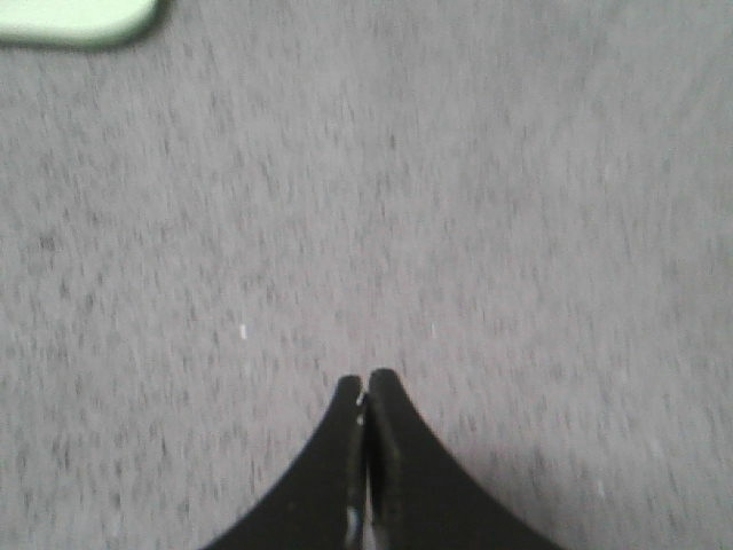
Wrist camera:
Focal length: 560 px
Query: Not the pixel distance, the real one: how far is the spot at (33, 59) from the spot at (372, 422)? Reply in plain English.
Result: Roughly 30.3 cm.
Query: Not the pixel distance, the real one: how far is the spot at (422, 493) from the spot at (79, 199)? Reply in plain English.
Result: Roughly 23.5 cm.
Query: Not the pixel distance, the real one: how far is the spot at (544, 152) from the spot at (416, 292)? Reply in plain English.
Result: Roughly 11.6 cm.
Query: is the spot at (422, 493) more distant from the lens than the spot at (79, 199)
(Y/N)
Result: N
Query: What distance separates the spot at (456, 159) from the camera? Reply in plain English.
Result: The spot at (456, 159) sits about 29.3 cm away.
